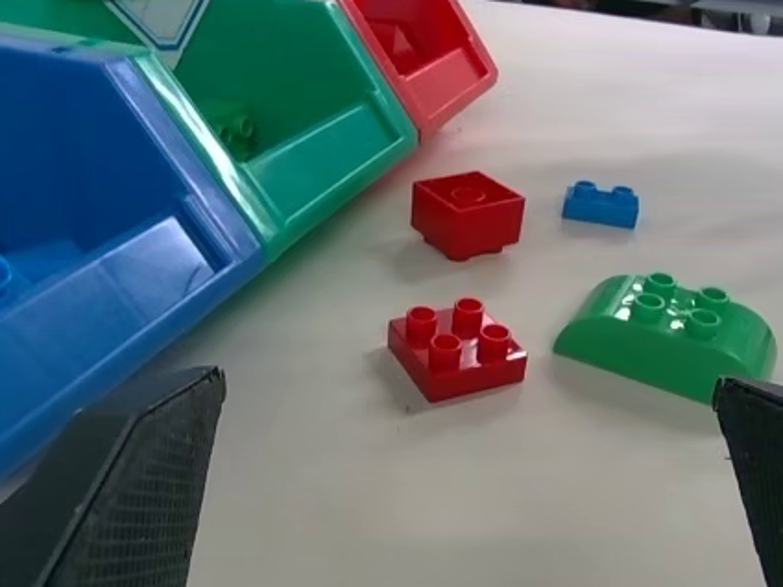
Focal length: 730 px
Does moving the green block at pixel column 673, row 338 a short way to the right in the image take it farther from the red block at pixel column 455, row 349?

yes

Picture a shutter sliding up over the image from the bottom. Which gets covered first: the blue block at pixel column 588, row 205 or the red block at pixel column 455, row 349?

the red block

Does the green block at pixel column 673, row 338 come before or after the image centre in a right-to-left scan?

before

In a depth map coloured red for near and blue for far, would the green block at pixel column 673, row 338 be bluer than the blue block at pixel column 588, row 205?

no

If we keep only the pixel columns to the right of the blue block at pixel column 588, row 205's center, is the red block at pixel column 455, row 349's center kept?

no

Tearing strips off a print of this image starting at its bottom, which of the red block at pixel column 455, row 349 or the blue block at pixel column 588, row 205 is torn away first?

the red block

